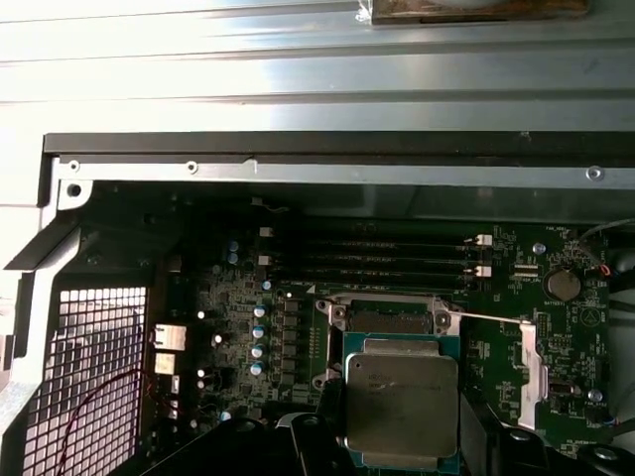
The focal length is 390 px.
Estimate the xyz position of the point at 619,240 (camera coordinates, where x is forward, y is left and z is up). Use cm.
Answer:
(27.1, -21.2, 0.4)

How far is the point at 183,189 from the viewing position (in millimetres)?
227

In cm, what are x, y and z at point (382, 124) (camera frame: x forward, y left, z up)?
(30.7, -5.2, 9.5)

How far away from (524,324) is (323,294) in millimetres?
129

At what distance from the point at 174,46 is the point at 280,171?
275mm

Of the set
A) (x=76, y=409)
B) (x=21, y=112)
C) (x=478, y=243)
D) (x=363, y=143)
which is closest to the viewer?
(x=363, y=143)

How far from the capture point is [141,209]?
210mm

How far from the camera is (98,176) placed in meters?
0.15

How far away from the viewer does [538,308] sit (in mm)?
261

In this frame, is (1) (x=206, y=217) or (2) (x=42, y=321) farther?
(1) (x=206, y=217)

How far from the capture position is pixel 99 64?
1.163 feet

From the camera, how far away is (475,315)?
264 mm

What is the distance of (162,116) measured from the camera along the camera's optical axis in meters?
0.34

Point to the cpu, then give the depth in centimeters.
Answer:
(403,397), 14.5 centimeters

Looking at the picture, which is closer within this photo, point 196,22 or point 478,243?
point 478,243

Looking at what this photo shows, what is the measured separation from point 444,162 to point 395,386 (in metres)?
0.08

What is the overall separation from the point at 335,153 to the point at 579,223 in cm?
20.8

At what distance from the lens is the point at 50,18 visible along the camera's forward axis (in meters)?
0.37
